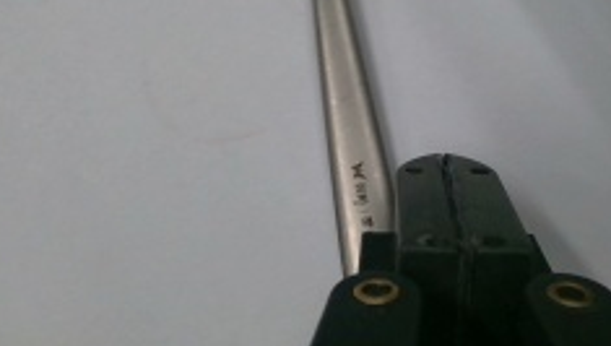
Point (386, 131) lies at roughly 11.8 centimeters from the camera.
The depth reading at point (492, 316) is 7.2 centimeters.
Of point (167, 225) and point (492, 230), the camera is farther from point (167, 225).
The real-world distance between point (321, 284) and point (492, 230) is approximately 4.7 centimeters.
